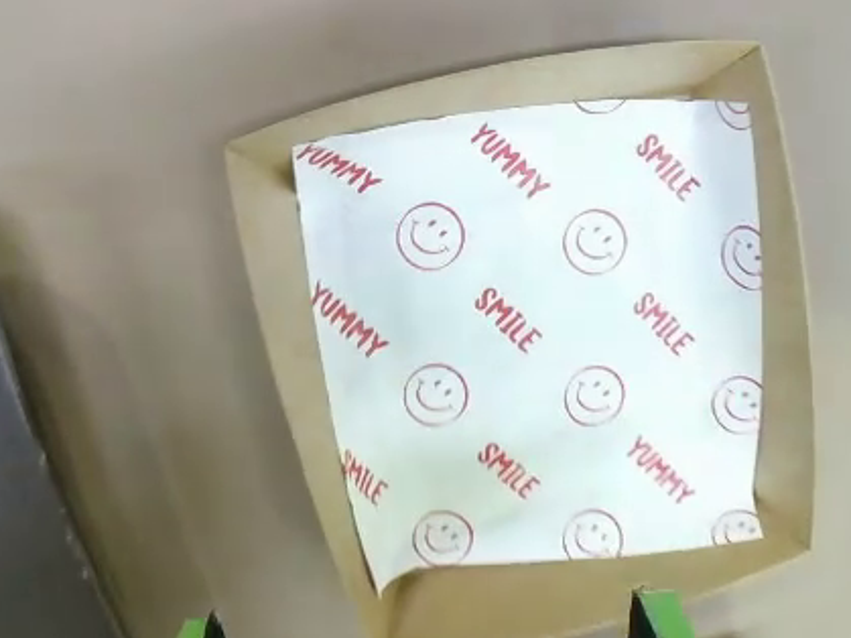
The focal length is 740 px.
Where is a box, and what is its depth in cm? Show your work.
Location: (421, 622)
Edges: (284, 407), (803, 289)
Apparent size = √((803 - 284)² + (407 - 289)²) = 532 px
True size ≈ 14.4 cm
Depth = focal length × true size / apparent size = 740 × 14.4 / 532 = 20.0 cm
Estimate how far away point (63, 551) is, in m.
0.208
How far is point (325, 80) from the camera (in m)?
0.183
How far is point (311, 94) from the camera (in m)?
0.184
